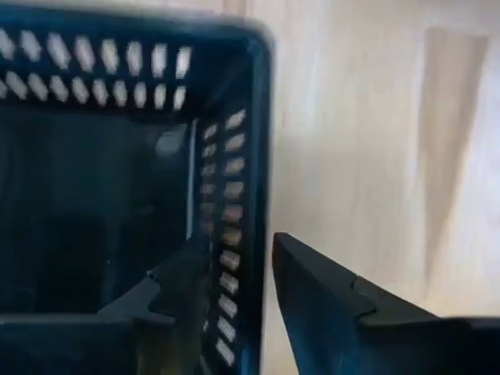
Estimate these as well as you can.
- vertical offset, wrist-cam image, gripper line to the black basket at pixel column 75, row 124
[m]
- Up by 0.035 m
- Sideways, where's the black basket at pixel column 75, row 124 compared to the fingertips, in m?
- Left by 0.064 m
- Compute the depth of the black basket at pixel column 75, row 124 in camera coordinates. [m]
- ~0.129 m
